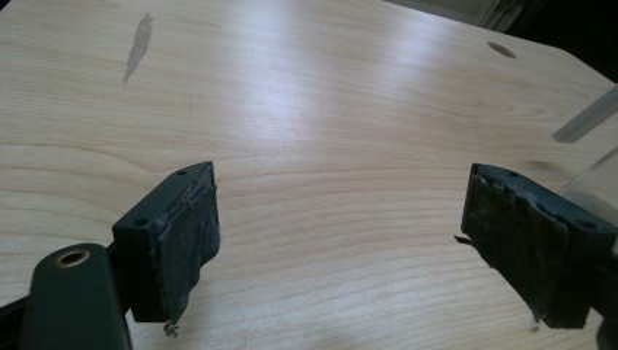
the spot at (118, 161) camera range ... 16.1 cm
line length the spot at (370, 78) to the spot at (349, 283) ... 19.9 cm
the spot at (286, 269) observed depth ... 14.3 cm
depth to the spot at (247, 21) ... 30.4 cm
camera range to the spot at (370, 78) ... 28.5 cm
